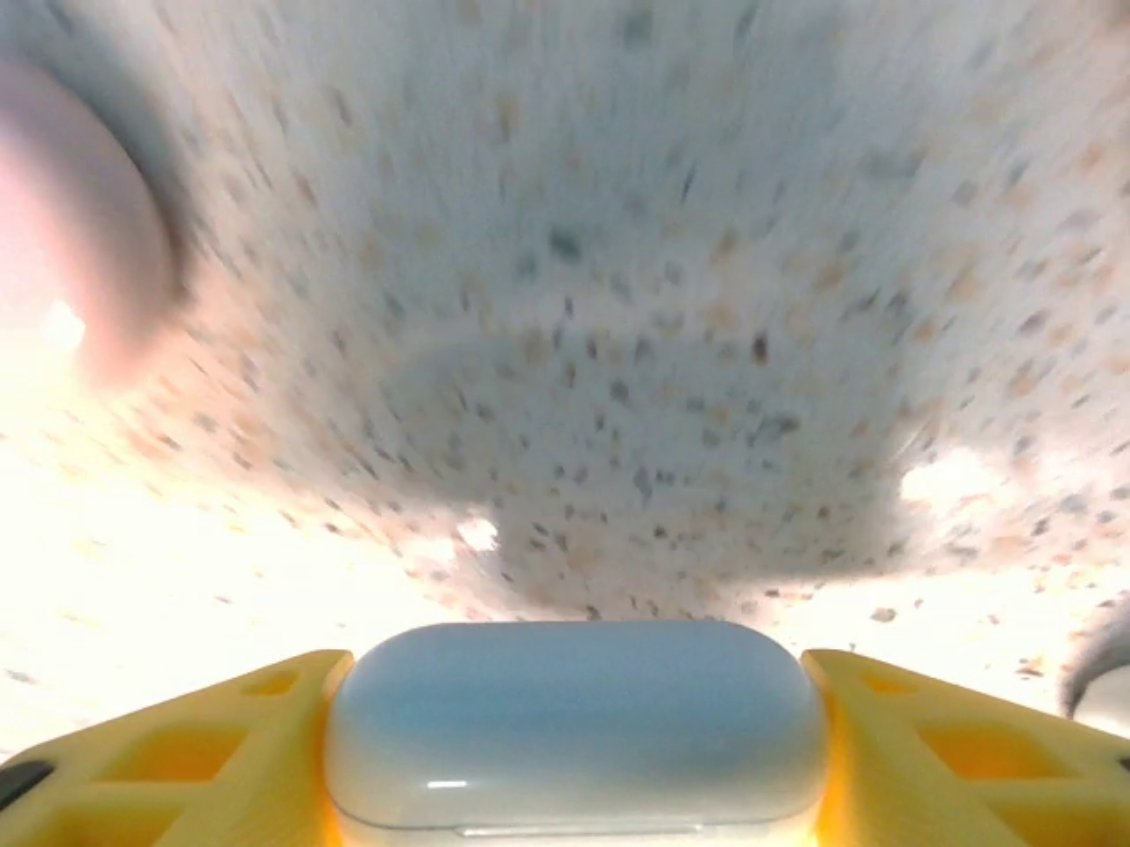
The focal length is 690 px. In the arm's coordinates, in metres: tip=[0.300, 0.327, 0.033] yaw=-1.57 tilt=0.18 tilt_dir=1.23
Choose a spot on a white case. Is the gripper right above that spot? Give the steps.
White case: pixel (574, 724)
Where the gripper would land: (600, 588)
Error right in the picture ≈ 0.003 m
Error up in the picture ≈ 0.012 m (measured in the arm's xy plane; from this camera angle, the point appears below the landing spot)
Picture right, in the arm's axes = (cos(yaw), sin(yaw)) = (cos(-1.57), sin(-1.57)) = (0.001, -1.000)
Picture up, in the arm's axes = (-sin(yaw), cos(yaw)) = (1.000, 0.001)
Move = error right · picture right + error up · picture up = 0.003 · (0.001, -1.000) + 0.012 · (1.000, 0.001) = (0.012, -0.003) m
Goal = tip + move = (0.300, 0.327) + (0.012, -0.003) = (0.312, 0.324) m
Distance to move = √(0.012² + (-0.003)²) = 0.012 m
Lined up (within 0.02 m)? 0.012 < 0.02, so yes
